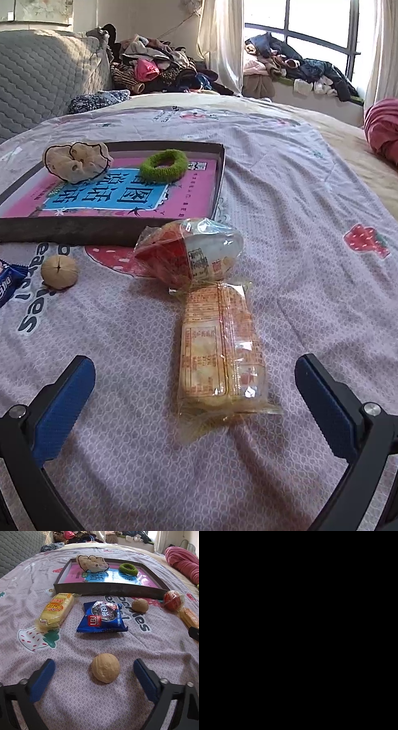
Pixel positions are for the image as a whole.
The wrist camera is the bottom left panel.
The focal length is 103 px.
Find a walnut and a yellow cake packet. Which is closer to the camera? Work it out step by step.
Walnut: at (105, 667), depth ≈ 10.5 cm
Yellow cake packet: at (56, 610), depth ≈ 15.3 cm
Compare the depths: 10.5 < 15.3
Answer: walnut
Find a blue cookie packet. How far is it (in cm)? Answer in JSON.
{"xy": [102, 616], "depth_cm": 15.1}
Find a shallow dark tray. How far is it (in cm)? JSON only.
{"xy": [109, 588], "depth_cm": 21.6}
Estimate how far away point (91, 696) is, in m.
0.096
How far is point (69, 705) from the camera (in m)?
0.086
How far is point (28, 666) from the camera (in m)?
0.111
